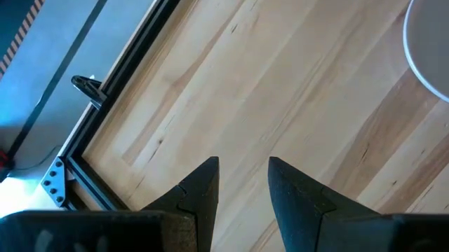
| pixel of the white plate | (x=427, y=49) |
